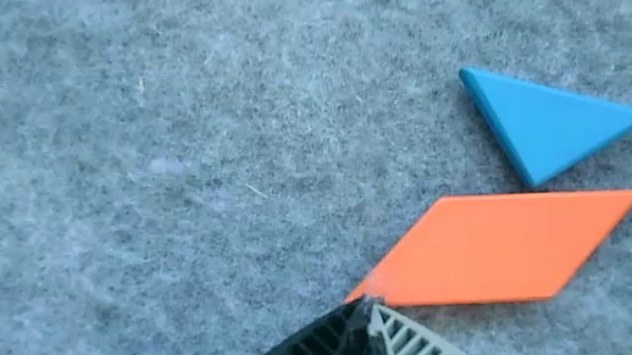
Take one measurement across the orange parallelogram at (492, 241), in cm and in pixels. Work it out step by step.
Real size: about 2.5 cm
Endpoints: (490, 194), (495, 302)
Apparent size = sqrt((495 - 490)^2 + (302 - 194)^2) = 108 px
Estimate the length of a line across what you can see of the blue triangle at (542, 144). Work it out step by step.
Real size: about 2.4 cm
Endpoints: (532, 187), (556, 89)
Apparent size = sqrt((556 - 532)^2 + (187 - 89)^2) = 101 px
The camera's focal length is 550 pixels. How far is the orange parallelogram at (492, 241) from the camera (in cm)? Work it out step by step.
Distance from the camera = focal length * real size / apparent size = 550 * 2.5 / 108 = 12.7 cm
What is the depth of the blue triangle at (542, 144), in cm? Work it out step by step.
Distance from the camera = focal length * real size / apparent size = 550 * 2.4 / 101 = 13.1 cm
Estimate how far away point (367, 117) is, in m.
0.140
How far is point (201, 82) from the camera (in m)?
0.140
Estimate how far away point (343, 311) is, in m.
0.121
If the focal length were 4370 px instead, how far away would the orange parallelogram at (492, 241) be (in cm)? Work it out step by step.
Distance from the camera = focal length * real size / apparent size = 4370 * 2.5 / 108 = 101.2 cm
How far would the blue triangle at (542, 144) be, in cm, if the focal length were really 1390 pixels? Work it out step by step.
Distance from the camera = focal length * real size / apparent size = 1390 * 2.4 / 101 = 33.0 cm
